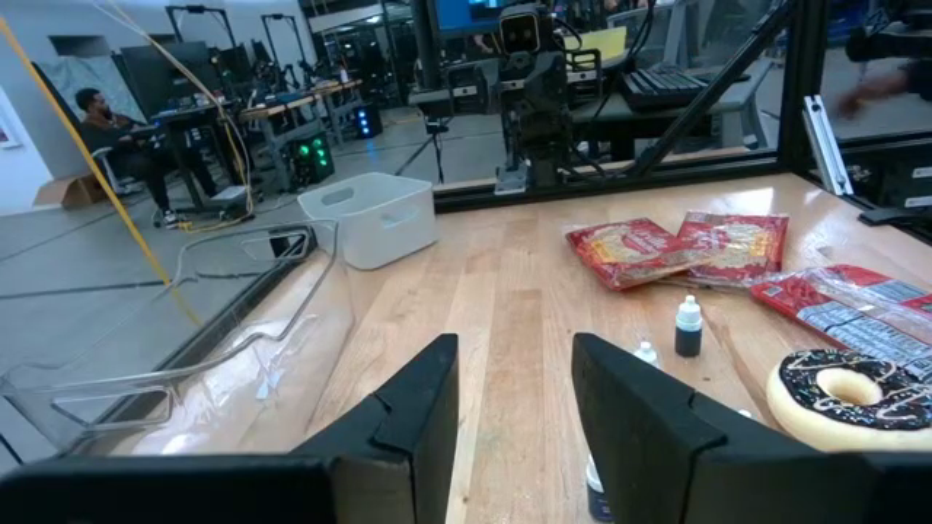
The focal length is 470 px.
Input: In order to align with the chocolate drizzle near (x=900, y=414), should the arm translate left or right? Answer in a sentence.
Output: The chocolate drizzle near (x=900, y=414) lies to the gripper's right.
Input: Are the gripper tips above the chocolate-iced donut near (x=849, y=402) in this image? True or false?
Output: True.
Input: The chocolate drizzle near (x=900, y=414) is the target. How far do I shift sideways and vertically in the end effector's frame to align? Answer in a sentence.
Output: The alignment correction needed for the chocolate drizzle near (x=900, y=414) in the tool frame is 8.9 in to the right and 4.2 in down.
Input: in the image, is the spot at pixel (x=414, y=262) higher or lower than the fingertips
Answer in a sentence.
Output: In the image, the spot at pixel (x=414, y=262) appears higher than the fingertips.
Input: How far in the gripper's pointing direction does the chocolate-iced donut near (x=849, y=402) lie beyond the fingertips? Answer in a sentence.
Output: Along the tool axis, the chocolate-iced donut near (x=849, y=402) sits beyond the tool tip by 5.3 in.
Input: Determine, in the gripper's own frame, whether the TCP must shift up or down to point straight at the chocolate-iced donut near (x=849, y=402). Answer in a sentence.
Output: In the gripper frame, the vertical direction toward the chocolate-iced donut near (x=849, y=402) is down.
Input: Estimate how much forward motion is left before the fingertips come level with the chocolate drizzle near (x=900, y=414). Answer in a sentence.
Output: The along-axis distance from the fingertips to the chocolate drizzle near (x=900, y=414) works out to 4.6 in.
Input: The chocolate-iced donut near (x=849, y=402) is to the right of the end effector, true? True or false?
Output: true
